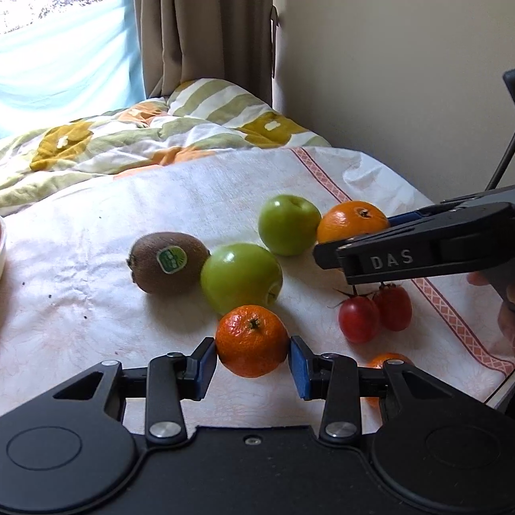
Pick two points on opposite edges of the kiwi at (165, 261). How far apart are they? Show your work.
True span: about 4.9 cm
Opposite edges: (154, 293), (177, 232)
Apparent span = sqrt((177 - 154)^2 + (293 - 232)^2) = 65 px
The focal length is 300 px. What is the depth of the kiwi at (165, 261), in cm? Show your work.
Depth = focal length * true span / apparent span = 300 * 4.9 / 65 = 22.6 cm
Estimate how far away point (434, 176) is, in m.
0.684
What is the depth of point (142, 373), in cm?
10.1
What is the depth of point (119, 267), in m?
0.248
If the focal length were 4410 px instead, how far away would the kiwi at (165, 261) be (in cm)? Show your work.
Depth = focal length * true span / apparent span = 4410 * 4.9 / 65 = 332.4 cm
